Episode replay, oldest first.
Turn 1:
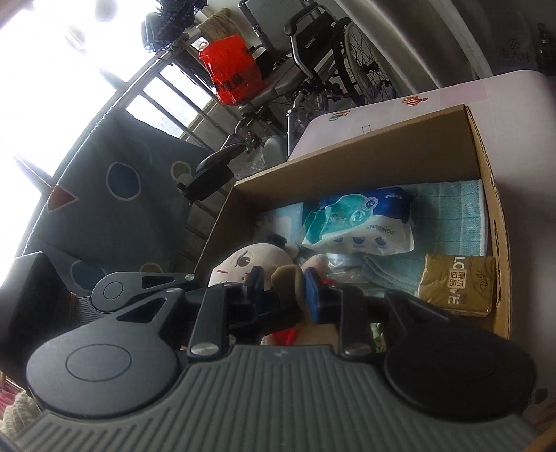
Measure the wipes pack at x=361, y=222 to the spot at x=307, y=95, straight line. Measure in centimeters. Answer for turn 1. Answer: 78.0 centimetres
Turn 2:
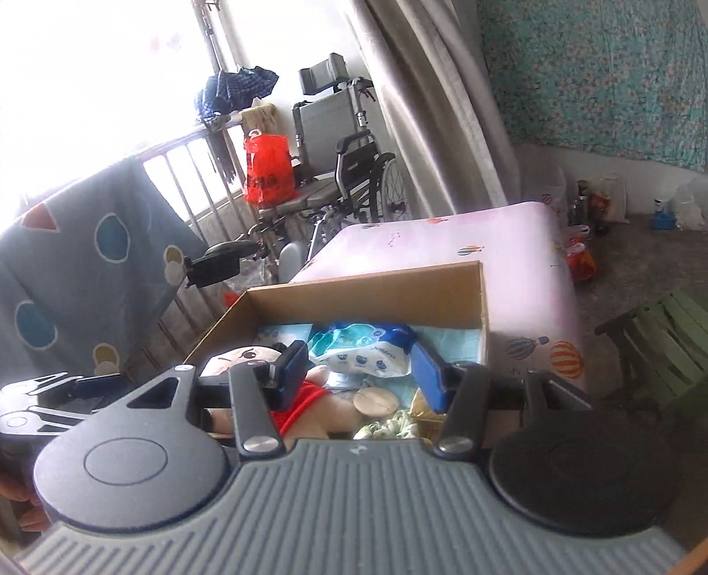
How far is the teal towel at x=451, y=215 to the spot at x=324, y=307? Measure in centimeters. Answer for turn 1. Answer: 25.8 centimetres
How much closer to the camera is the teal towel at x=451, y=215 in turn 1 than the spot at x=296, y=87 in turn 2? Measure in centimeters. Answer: 183.9 centimetres
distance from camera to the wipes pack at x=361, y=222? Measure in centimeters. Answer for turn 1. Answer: 30.3 centimetres
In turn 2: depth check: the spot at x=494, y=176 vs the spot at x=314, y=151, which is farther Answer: the spot at x=314, y=151
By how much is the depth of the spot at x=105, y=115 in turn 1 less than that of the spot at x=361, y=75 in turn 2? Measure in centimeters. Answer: 61.3 centimetres
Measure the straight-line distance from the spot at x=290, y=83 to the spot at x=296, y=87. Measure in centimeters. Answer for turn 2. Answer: 7.0 centimetres
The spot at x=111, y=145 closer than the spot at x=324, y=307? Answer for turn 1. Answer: no
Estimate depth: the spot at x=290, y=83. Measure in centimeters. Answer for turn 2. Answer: 210.2 centimetres
